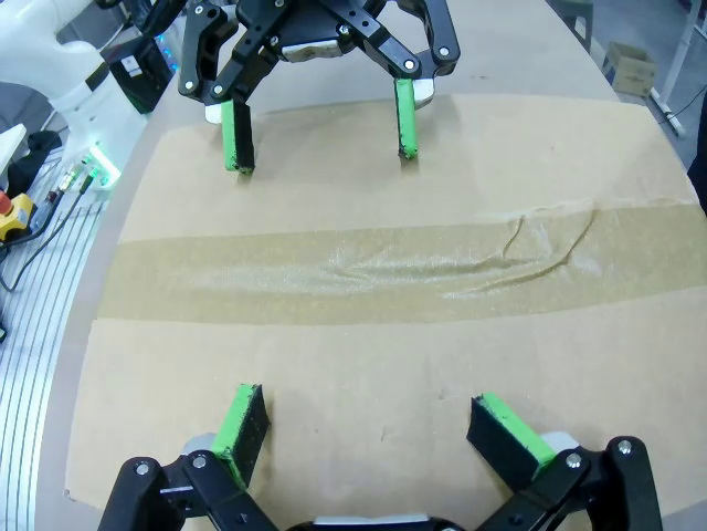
<question>Compare the depth of the spot at 381,478 and the spot at 246,350. Which is farther? Answer in a sentence.</question>
<answer>Between the spot at 381,478 and the spot at 246,350, the one lying at greater depth is the spot at 246,350.</answer>
<question>Is the tape at pixel 376,271 less than 25 cm from the camera?</question>
<answer>yes</answer>
<question>At what distance from the camera does the spot at 588,166 appear? Measure in centimetres. Answer in a sentence.</question>
<answer>Measured from the camera, the spot at 588,166 is 18.9 cm away.</answer>
<question>If you stretched a string from the tape at pixel 376,271 straight to the spot at 189,118, how long would it be? Measure in centimetres. Answer in a sentence.</question>
<answer>The tape at pixel 376,271 and the spot at 189,118 are 38.0 cm apart.</answer>
<question>Say how far the spot at 663,302 is from the spot at 588,166. Measure in centimetres. Answer in a sentence.</question>
<answer>In the real scene, the spot at 663,302 and the spot at 588,166 are separated by 8.5 cm, point to point.</answer>
<question>If I'm looking through this camera, how far away is the spot at 663,302? Measure in centimetres. Answer in a sentence.</question>
<answer>The spot at 663,302 is at a depth of 14.8 cm.</answer>
<question>how far between the spot at 246,350 and the spot at 381,478
Measure in centimetres. Answer in a sentence.</question>
<answer>distance from the spot at 246,350 to the spot at 381,478 is roughly 7.9 cm</answer>
